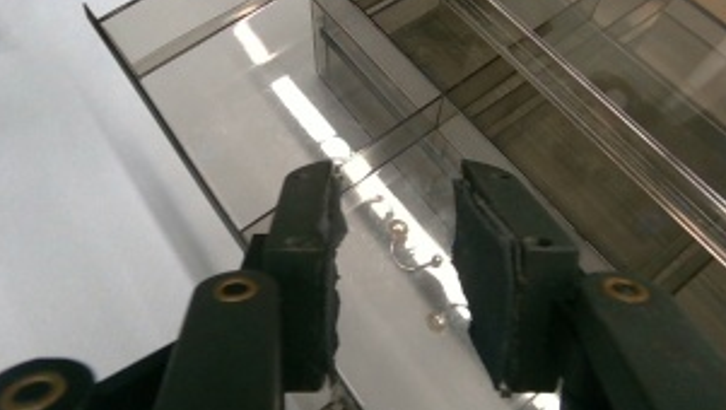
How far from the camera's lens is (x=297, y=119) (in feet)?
0.782

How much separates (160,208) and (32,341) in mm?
69

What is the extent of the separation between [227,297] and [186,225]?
0.158 metres

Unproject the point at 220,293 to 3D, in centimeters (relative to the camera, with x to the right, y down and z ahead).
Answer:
(-1.9, 1.2, 7.1)

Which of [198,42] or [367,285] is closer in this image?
[198,42]

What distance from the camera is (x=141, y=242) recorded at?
0.215 metres

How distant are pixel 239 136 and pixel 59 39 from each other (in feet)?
0.372

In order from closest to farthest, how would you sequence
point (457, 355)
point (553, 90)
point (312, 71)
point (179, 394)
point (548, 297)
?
point (179, 394), point (548, 297), point (553, 90), point (457, 355), point (312, 71)

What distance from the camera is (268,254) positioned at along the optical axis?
77 mm

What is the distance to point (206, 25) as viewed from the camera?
0.164 meters

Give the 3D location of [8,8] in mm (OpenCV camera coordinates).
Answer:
(-187, -103, 264)

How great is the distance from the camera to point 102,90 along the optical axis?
24.4 centimetres

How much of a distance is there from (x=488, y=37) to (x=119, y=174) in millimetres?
173

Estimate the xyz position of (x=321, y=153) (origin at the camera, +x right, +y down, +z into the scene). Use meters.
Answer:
(-0.018, -0.023, 0.232)

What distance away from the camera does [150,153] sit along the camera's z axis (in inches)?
9.11

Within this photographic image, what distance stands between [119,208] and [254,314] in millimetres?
179

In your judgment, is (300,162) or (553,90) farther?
(300,162)

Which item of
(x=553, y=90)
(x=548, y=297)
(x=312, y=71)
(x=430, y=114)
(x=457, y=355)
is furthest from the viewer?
(x=312, y=71)

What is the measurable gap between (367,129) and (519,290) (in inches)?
6.41

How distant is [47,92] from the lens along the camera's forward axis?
9.58 inches

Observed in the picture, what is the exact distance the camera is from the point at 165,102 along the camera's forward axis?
24.1cm

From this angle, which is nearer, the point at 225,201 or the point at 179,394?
the point at 179,394

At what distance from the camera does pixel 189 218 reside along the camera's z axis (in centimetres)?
21.9
